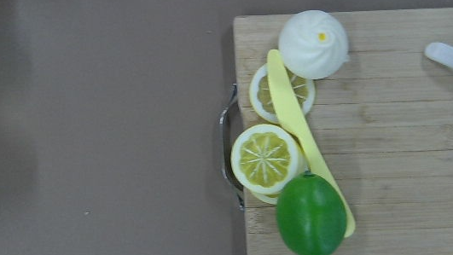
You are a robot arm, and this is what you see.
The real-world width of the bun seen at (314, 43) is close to 5.6 cm.
